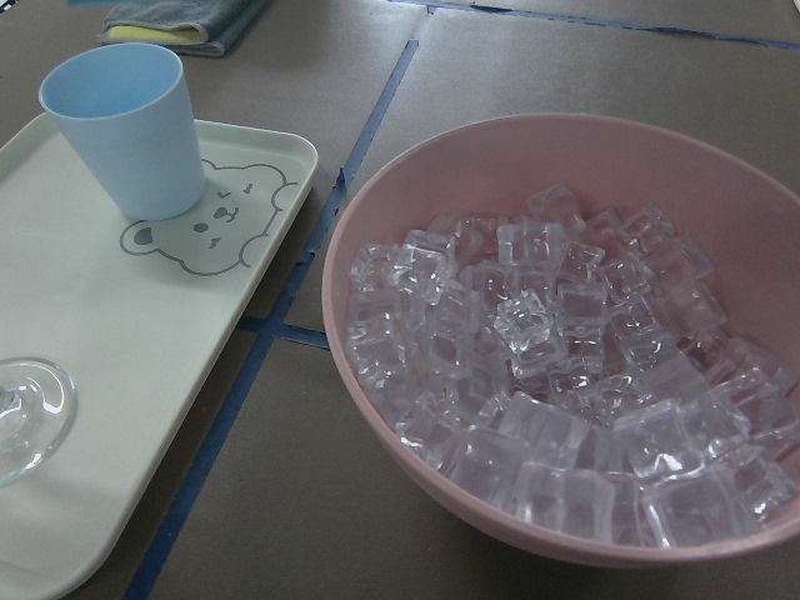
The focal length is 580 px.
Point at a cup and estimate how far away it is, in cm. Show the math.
Location: (124, 133)
Endpoints: (86, 164), (188, 90)
Size in pixels = √((188 - 86)² + (164 - 90)²) = 126 px
True size ≈ 7.2 cm
Depth = focal length × true size / size in pixels = 580 × 7.2 / 126 = 33.1 cm
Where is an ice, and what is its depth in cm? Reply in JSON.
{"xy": [561, 364], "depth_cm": 25.0}
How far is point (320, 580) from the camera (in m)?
0.238
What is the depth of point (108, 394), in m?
0.293
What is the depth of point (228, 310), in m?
0.324
